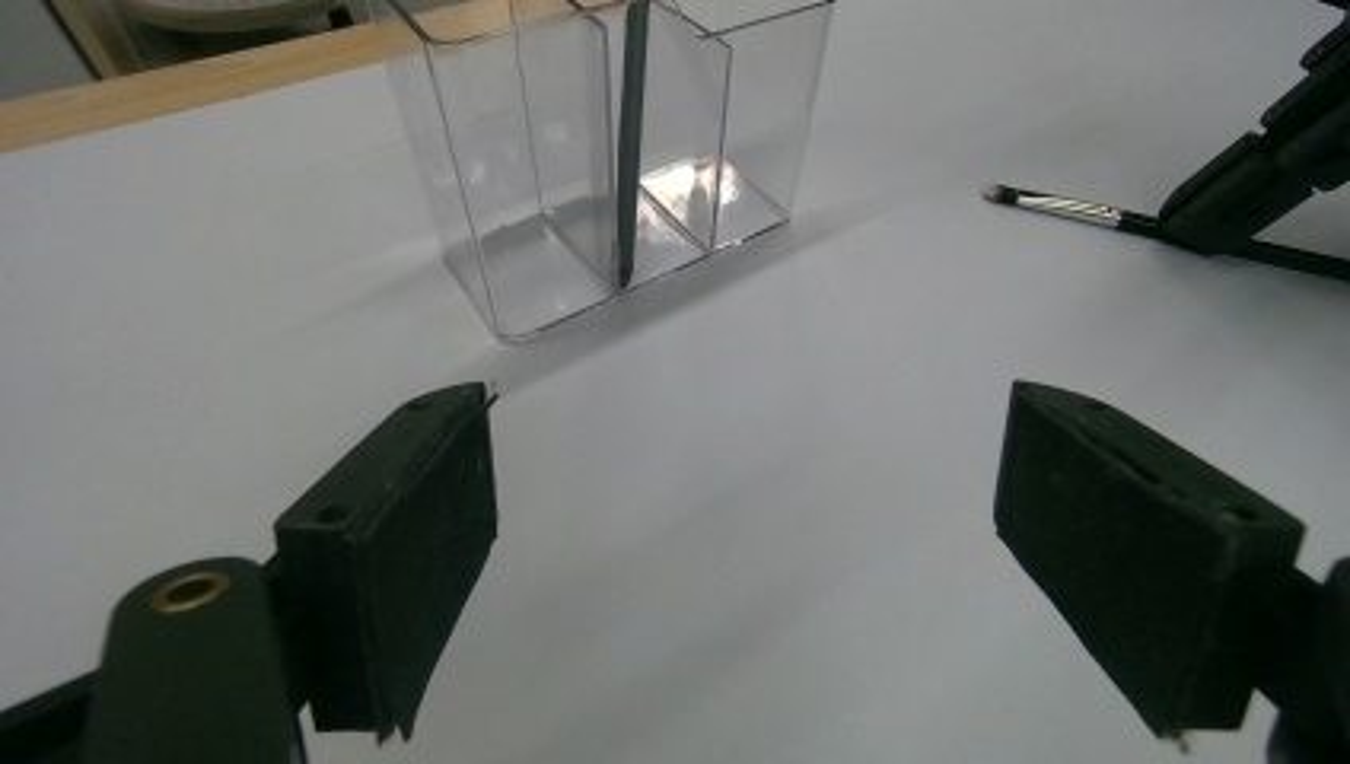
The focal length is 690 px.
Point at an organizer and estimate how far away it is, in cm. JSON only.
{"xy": [606, 119], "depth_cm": 19.2}
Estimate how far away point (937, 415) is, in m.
0.22
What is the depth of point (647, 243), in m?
0.24
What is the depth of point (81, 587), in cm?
17.7
